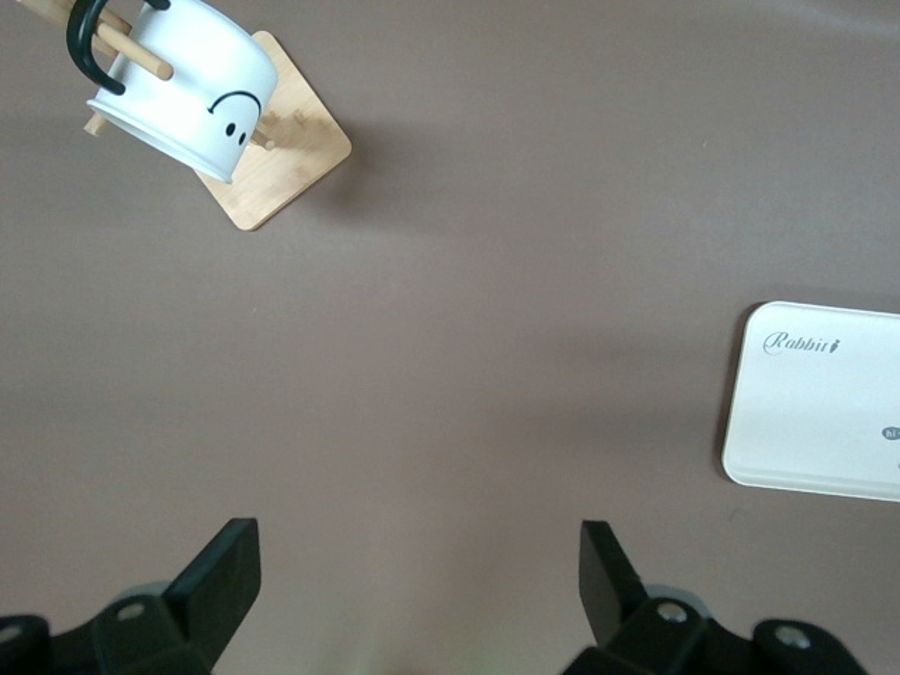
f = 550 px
| jaws-to-white cup translation | 15.1 centimeters to the left, 18.9 centimeters up, 19.3 centimeters forward |
